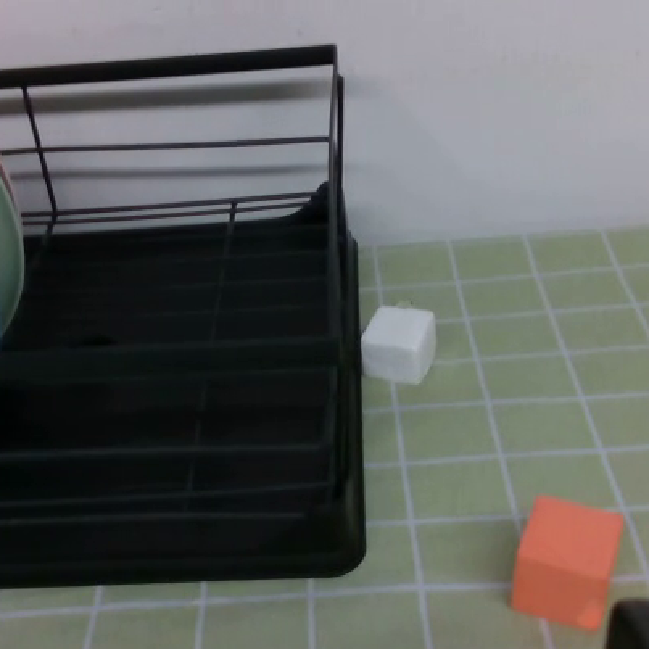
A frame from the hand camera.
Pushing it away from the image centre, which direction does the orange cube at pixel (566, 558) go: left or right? Right.
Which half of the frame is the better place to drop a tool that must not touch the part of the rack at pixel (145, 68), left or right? Right.
